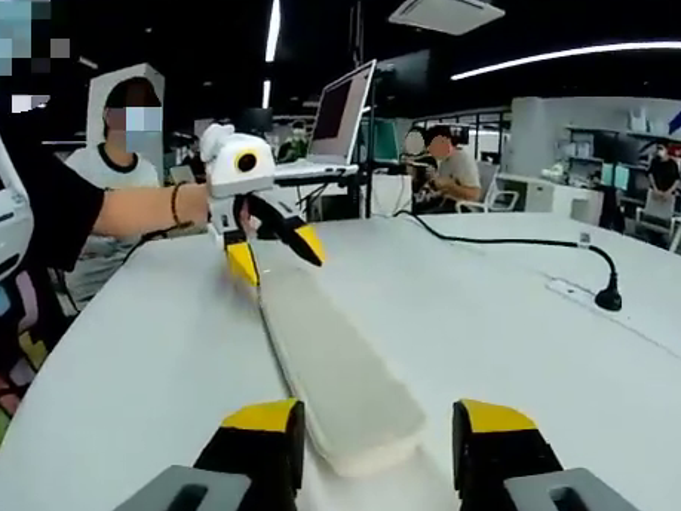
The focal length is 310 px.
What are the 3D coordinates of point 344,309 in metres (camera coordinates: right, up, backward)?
(0.004, -0.054, -0.312)

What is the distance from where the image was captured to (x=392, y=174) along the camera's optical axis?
2068 millimetres

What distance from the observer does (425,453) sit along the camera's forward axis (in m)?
0.141

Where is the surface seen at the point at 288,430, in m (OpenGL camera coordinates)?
(-0.017, -0.051, -0.081)

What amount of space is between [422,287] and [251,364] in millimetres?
218

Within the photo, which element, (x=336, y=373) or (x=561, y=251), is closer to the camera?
(x=336, y=373)

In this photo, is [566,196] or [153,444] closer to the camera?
[153,444]

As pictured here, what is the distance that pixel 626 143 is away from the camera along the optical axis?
2.348m

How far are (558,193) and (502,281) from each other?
121.64 inches

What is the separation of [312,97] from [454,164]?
3772mm

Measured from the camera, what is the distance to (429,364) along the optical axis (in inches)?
8.61

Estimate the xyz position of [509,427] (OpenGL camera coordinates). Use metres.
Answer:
(0.052, -0.055, -0.078)

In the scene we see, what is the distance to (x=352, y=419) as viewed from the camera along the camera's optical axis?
0.135 meters

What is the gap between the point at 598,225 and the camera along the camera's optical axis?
2.925 meters

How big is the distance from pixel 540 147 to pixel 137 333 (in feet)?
18.378

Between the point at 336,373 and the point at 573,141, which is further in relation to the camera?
the point at 573,141

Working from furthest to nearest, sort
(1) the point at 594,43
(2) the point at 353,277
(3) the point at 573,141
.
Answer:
(3) the point at 573,141 → (1) the point at 594,43 → (2) the point at 353,277

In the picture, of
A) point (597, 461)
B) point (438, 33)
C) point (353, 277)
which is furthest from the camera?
point (438, 33)

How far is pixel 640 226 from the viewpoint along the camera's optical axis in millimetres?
2552

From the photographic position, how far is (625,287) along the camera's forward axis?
0.315m

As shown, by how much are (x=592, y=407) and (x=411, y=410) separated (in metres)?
0.136

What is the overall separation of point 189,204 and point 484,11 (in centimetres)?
349.3

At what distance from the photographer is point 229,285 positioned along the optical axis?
0.371m
